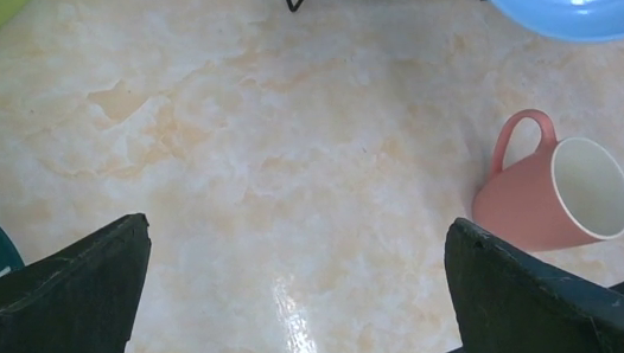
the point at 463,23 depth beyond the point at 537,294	17.9 inches
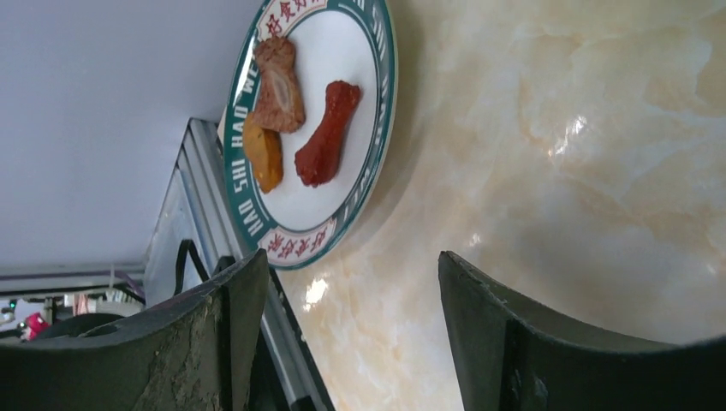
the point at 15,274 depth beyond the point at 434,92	12.1 inches
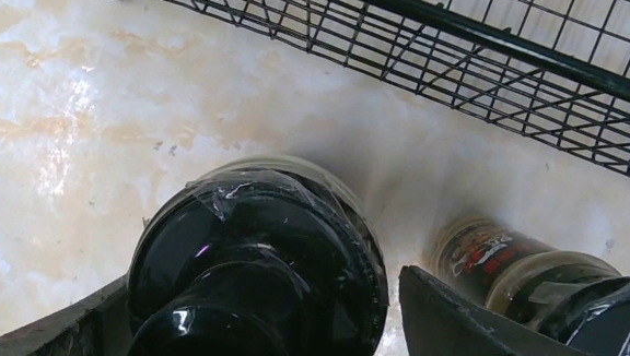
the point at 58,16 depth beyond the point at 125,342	3.5 inches
